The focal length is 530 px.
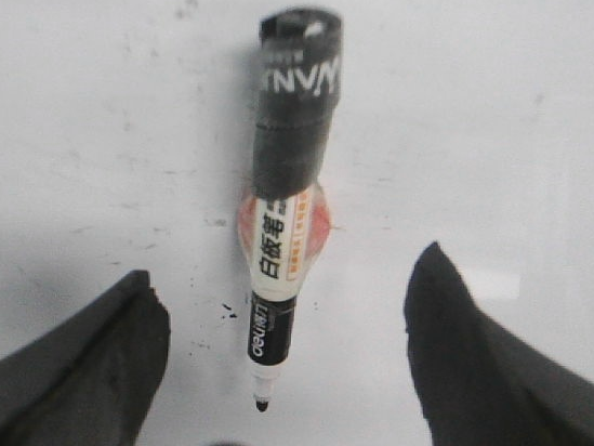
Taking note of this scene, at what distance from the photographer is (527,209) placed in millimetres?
179

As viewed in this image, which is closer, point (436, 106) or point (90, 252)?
point (436, 106)

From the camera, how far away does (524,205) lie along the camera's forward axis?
17.8 cm

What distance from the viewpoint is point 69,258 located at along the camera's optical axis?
19.5 centimetres

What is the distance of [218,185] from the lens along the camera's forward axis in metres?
0.18

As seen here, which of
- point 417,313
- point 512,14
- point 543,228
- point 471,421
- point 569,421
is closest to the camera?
point 569,421

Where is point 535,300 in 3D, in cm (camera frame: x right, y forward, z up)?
(8.6, 19.8, -2.8)

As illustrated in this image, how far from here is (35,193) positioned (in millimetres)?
181

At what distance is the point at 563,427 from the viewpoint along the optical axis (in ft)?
0.22

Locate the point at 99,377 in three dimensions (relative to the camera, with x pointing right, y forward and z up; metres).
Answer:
(-0.032, 0.087, -0.025)

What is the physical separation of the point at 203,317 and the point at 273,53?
0.374 ft

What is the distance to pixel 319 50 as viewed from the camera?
5.12 inches

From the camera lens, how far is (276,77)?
134 mm

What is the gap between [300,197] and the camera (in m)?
0.15

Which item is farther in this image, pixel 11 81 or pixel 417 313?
pixel 11 81

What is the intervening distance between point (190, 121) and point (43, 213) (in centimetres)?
6.5

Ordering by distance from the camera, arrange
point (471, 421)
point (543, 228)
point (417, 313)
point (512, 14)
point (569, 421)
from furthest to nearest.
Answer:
point (543, 228), point (512, 14), point (417, 313), point (471, 421), point (569, 421)

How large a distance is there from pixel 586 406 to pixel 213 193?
130mm

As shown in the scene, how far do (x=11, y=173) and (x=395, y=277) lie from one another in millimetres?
138

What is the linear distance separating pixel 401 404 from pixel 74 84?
17.4 cm

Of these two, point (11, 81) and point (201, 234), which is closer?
point (11, 81)

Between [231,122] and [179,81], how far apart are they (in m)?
0.02

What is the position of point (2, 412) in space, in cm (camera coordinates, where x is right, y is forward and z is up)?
(-3.6, 6.6, -2.3)
